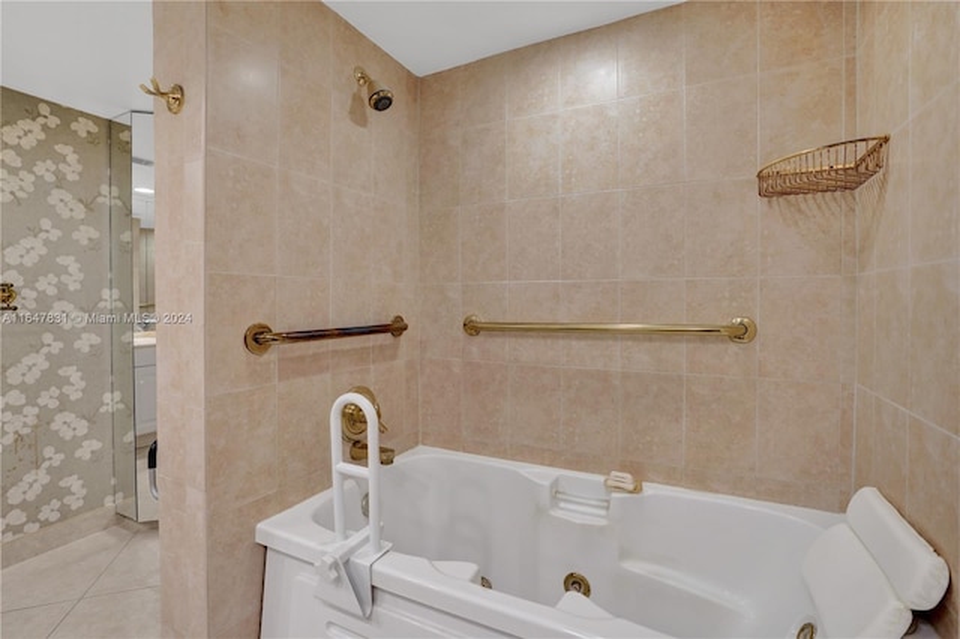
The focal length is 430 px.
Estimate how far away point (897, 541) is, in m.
0.86
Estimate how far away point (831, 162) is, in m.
1.26
